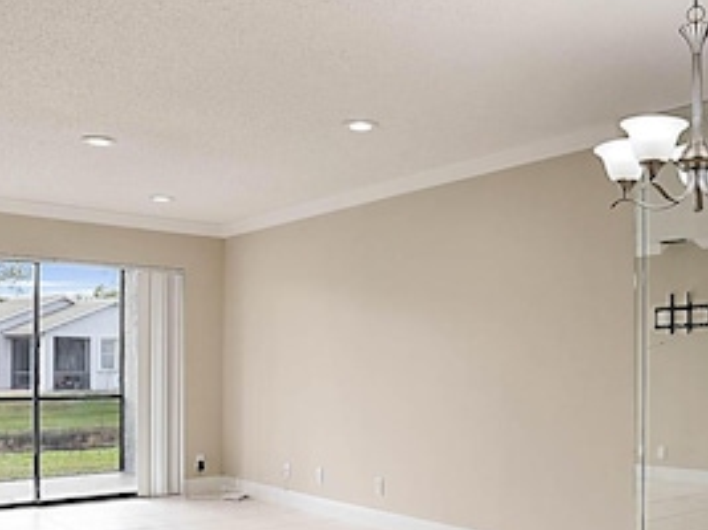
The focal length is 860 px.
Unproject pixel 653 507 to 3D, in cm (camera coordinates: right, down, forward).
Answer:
(158, 127, 429)

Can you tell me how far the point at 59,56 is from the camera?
395 cm

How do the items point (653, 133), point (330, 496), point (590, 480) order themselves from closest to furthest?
point (653, 133) < point (590, 480) < point (330, 496)

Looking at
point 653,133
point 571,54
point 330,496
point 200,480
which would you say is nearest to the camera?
point 653,133

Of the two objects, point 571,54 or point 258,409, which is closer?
point 571,54

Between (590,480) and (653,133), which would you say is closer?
(653,133)

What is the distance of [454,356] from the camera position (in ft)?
18.3

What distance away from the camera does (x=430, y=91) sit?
4221 mm

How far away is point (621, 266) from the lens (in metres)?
4.57

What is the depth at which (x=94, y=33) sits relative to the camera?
3.67 metres

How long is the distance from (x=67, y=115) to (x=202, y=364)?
12.2 ft

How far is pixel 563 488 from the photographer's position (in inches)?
187

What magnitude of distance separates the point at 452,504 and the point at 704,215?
2.46 meters

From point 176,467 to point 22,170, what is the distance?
121 inches

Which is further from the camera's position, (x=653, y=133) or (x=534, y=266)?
(x=534, y=266)

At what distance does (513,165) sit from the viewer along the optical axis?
529cm

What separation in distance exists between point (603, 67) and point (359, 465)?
11.9ft

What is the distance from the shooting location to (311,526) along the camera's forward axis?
6268 mm

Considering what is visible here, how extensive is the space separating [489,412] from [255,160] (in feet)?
7.23

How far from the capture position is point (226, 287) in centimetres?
828

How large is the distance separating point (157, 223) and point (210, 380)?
1.51 m

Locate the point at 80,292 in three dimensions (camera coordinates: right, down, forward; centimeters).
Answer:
(-254, 30, 839)

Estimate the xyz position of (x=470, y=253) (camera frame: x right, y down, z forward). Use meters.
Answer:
(0.76, -0.07, 5.54)
